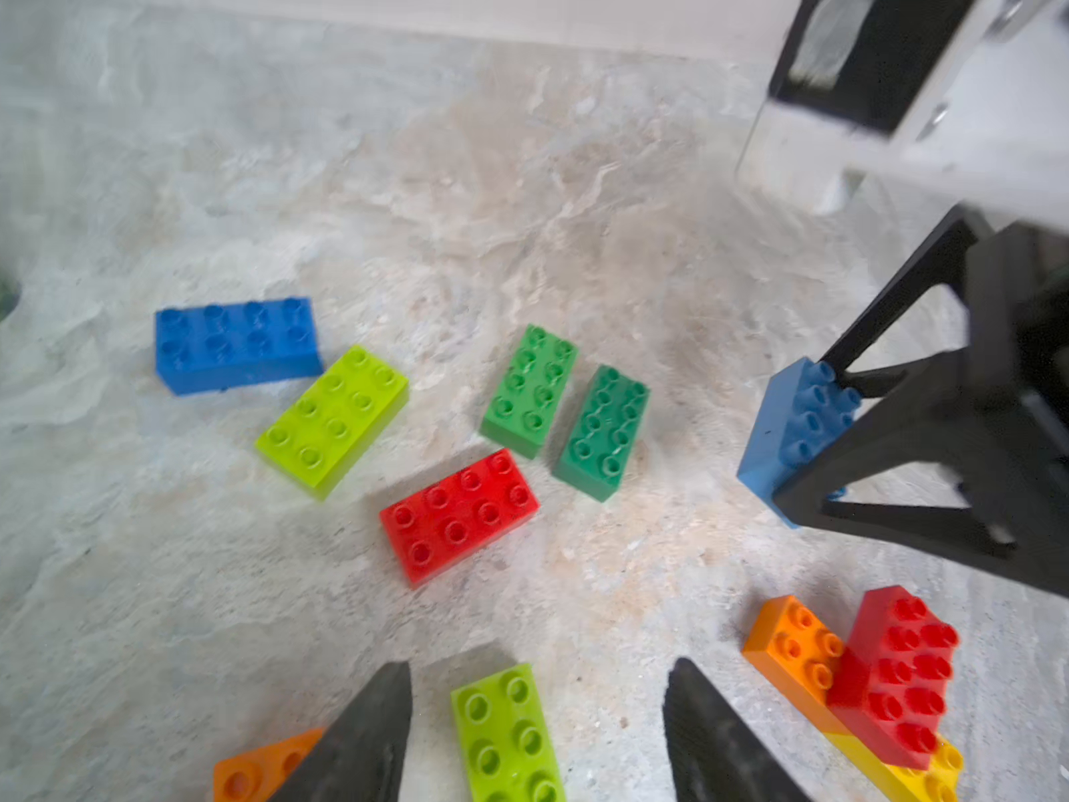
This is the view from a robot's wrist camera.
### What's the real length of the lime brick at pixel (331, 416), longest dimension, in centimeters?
about 6.1 centimetres

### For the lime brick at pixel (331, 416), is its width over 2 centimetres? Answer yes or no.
yes

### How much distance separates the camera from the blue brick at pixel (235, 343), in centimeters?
about 20.0 centimetres

